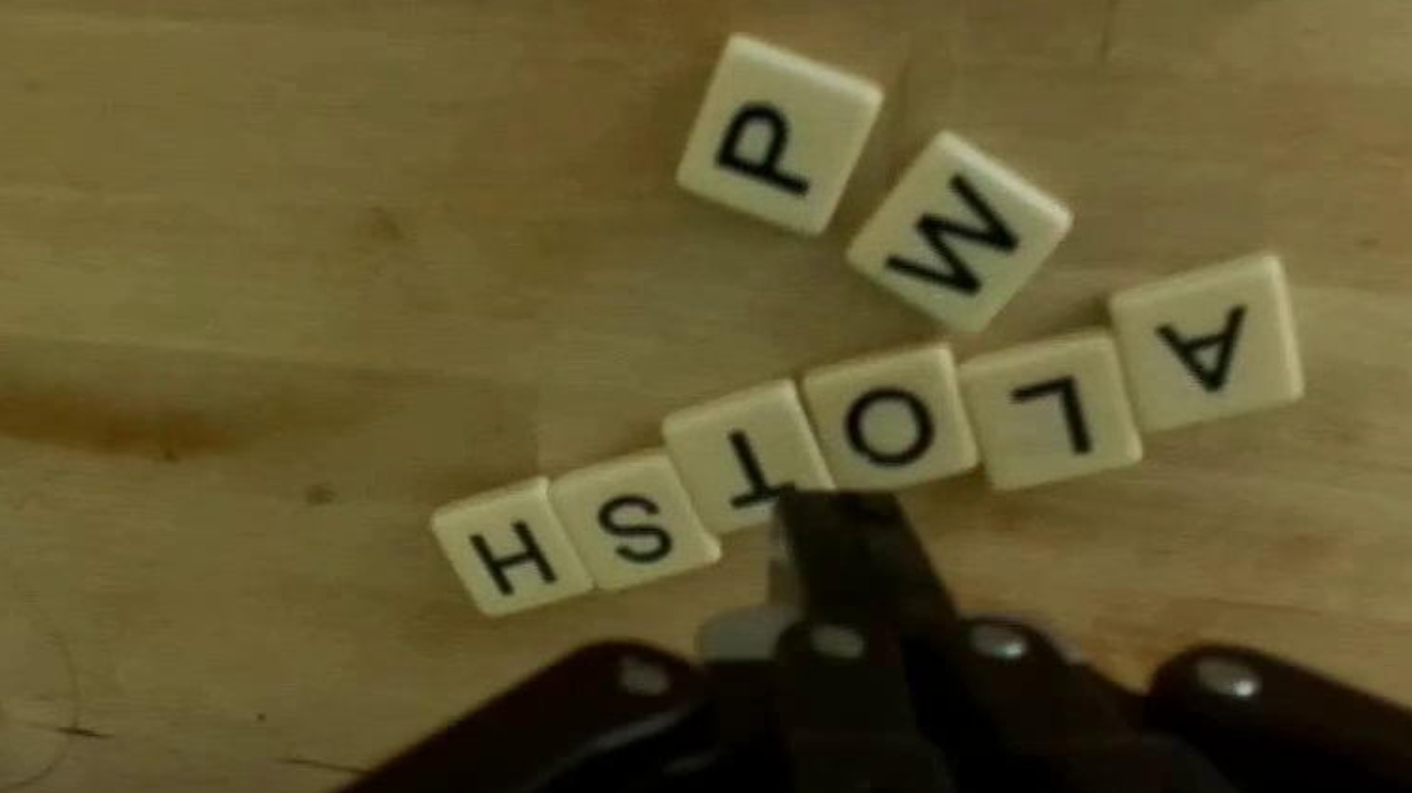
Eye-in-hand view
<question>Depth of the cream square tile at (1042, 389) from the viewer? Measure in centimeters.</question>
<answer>17.2</answer>
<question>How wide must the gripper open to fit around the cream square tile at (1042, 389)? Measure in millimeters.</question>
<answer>18</answer>
